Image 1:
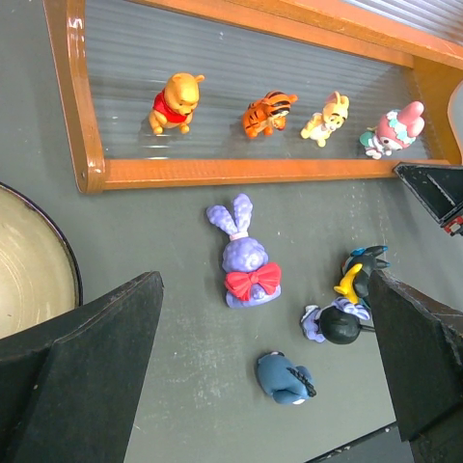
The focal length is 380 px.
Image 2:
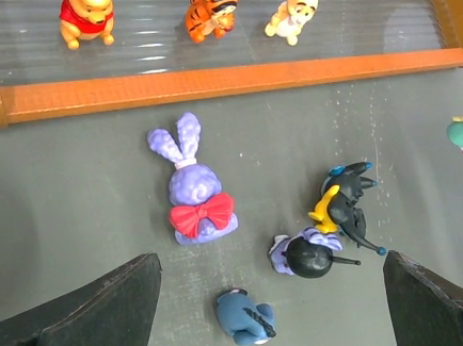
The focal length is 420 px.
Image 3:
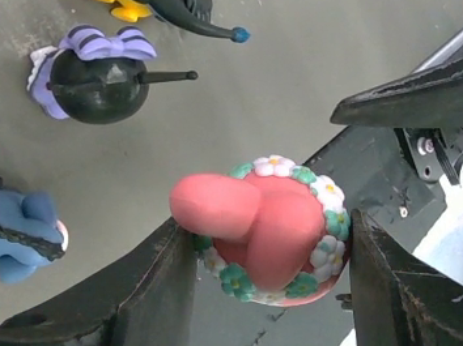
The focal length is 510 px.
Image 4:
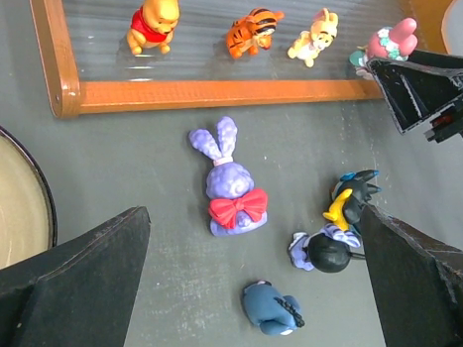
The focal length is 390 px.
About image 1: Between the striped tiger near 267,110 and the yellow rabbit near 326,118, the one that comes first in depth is the striped tiger.
